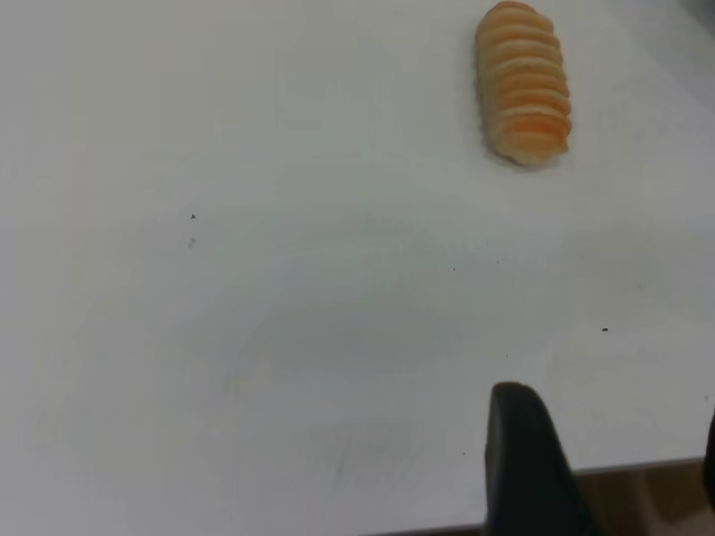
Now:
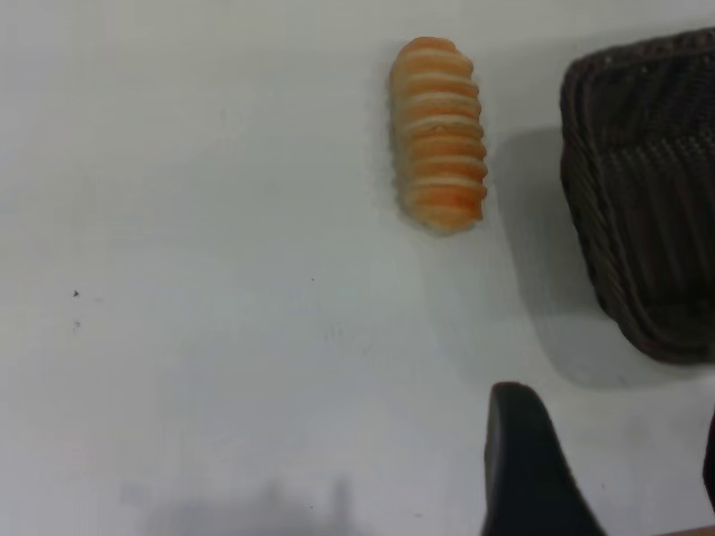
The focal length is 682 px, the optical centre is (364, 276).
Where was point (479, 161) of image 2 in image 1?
[564, 97]
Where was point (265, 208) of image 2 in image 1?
[360, 149]
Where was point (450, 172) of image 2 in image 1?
[535, 102]
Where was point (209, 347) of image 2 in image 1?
[308, 263]
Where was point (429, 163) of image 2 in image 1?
[514, 96]
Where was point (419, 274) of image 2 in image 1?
[506, 204]
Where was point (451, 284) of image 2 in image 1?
[539, 213]
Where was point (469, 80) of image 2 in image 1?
[551, 34]
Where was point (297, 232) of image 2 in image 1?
[389, 169]
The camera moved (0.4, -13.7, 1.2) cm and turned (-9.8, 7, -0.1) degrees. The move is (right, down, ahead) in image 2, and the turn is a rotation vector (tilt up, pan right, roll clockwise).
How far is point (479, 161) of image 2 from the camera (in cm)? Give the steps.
In image 1: (564, 97)
Lens distortion: small
Corrected for the turn = (564, 97) rotated by (9.8, -7, 0.1) degrees = (486, -27)
Shift in y = -27 - 161 = -188 px
Pixels from centre = -27 - 276 = -303 px
Depth = (focal length * move down - pixels from centre * move ahead) / shift = (682 * (-13.7) - (-303) * 1.2) / (-188) = (-9343.4 - (-363.6)) / (-188) = -8979.8 / (-188) = 47.8 cm
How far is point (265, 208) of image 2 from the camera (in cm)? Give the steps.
In image 1: (360, 149)
Lens distortion: small
Corrected for the turn = (360, 149) rotated by (9.8, -7, 0.1) degrees = (274, 21)
Shift in y = 21 - 208 = -187 px
Pixels from centre = 21 - 276 = -255 px
Depth = (focal length * move down - pixels from centre * move ahead) / shift = (682 * (-13.7) - (-255) * 1.2) / (-187) = (-9343.4 - (-306)) / (-187) = -9037.4 / (-187) = 48.3 cm
